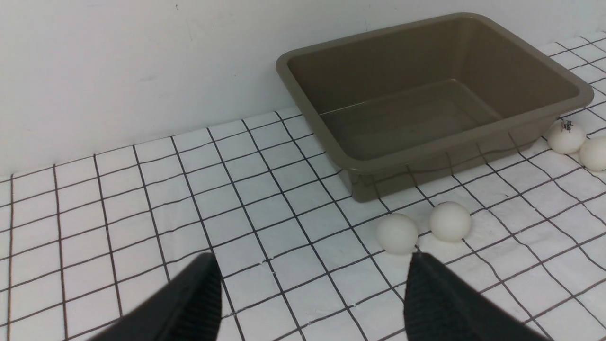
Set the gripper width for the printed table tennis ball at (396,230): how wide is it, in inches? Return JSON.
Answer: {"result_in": 1.6}
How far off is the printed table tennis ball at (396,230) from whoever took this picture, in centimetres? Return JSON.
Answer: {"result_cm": 41.8}
